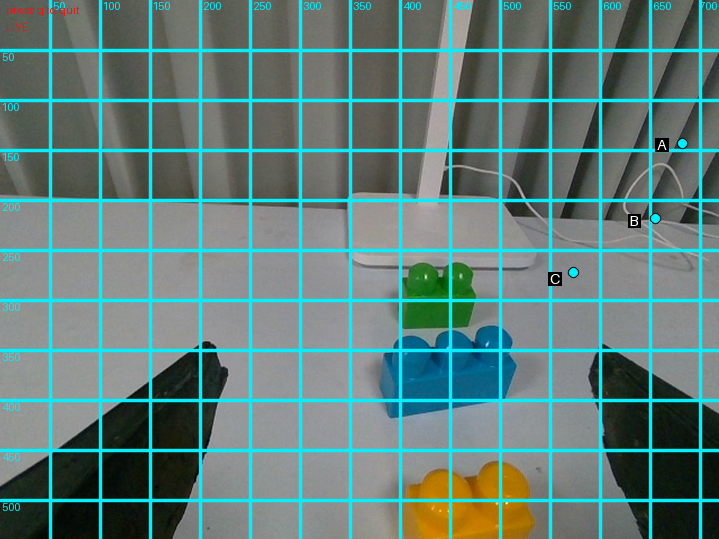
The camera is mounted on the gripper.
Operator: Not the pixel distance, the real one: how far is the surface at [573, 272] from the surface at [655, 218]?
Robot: Roughly 250 millimetres.
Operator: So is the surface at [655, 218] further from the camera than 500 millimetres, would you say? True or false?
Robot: True.
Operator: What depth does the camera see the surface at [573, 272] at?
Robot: Roughly 522 millimetres.
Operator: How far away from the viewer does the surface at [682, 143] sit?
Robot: Roughly 602 millimetres.
